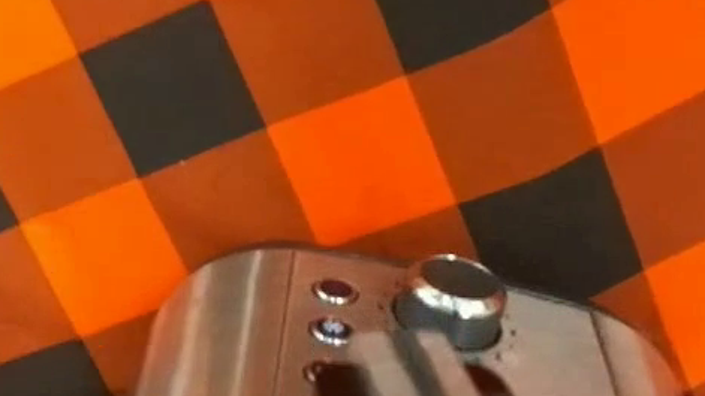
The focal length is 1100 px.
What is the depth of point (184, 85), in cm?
30.8
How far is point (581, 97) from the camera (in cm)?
29.1
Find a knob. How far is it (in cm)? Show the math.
Pixel: (451, 302)
Edge pixels: (410, 281), (499, 319)
Size in pixels = √((499 − 410)² + (319 − 281)²) = 97 px
Physical size ≈ 2.3 cm
Distance from the camera = focal length × physical size / size in pixels = 1100 × 2.3 / 97 = 26.1 cm
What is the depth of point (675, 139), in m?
0.292
